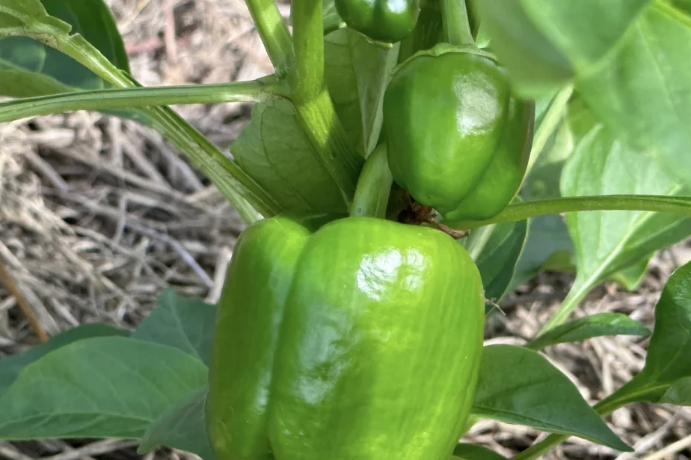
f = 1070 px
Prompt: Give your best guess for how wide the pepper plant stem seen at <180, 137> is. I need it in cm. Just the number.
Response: 0.8

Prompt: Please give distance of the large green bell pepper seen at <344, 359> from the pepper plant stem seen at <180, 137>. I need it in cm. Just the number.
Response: 10.7

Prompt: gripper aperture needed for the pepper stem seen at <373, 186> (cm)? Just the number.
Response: 1.0

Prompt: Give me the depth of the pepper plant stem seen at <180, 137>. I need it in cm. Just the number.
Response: 36.5

